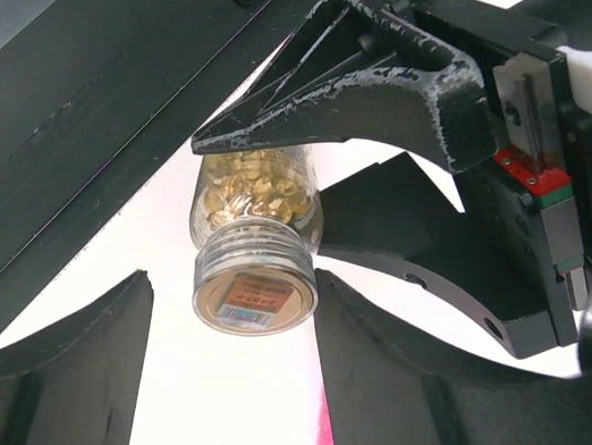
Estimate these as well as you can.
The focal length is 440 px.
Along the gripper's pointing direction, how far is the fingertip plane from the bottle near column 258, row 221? 0.011 metres
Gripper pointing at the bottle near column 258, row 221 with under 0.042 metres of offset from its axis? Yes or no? yes
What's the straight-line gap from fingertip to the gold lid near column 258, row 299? 0.014 metres
